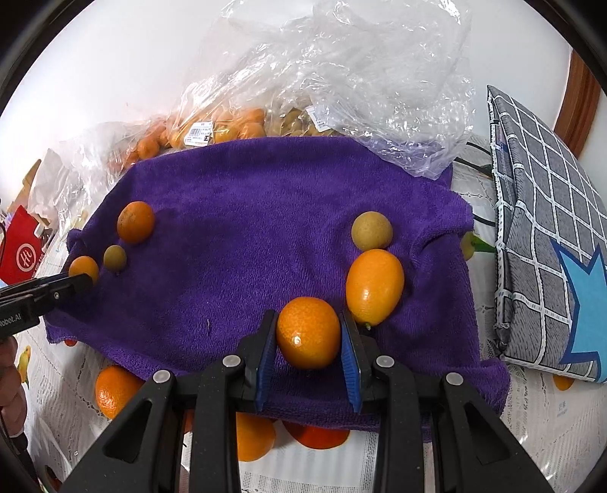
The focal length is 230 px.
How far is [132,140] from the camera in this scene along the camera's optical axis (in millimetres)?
263

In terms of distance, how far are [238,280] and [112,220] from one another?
0.187 metres

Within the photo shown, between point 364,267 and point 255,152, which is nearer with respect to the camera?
point 364,267

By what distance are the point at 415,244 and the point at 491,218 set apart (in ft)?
0.366

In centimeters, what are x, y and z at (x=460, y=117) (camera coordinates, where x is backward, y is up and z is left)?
(-13.1, 11.2, -12.1)

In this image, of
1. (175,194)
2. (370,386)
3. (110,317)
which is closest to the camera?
(370,386)

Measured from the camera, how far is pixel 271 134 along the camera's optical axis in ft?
0.817

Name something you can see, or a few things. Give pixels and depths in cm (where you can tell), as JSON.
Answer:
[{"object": "purple towel", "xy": [246, 227], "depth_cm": 17.7}, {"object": "small orange", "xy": [308, 332], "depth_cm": 9.8}, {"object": "oval kumquat", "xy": [375, 286], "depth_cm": 11.3}, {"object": "green-brown fruit", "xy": [371, 230], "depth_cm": 13.9}, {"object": "red package", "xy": [23, 250]}, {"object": "grey checked cushion", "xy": [542, 227]}]

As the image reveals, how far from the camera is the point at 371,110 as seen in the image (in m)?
0.180

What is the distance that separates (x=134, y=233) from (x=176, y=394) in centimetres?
16.8

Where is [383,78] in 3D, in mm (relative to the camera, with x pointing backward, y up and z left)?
(-164, 170, -72)

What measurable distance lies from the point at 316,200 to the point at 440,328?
13.3cm

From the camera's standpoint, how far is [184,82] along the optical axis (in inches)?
10.57

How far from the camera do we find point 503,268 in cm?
12.0

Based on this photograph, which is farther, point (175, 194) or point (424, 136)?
point (175, 194)

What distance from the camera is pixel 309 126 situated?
0.738ft

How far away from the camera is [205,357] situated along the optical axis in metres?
0.122

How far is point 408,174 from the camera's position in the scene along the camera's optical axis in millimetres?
162
